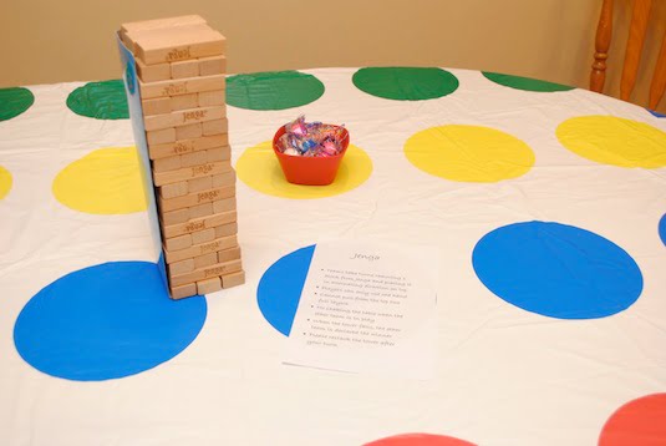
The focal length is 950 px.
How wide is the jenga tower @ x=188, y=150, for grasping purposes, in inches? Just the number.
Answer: 2.7
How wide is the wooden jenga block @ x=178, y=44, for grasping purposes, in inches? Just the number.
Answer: 1.1
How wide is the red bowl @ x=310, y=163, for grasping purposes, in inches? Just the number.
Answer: 2.8
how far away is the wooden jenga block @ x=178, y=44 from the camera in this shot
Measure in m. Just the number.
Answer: 0.817
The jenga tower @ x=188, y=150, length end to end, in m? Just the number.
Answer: 0.248
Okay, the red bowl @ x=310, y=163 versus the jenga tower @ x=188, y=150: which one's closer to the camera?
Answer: jenga tower
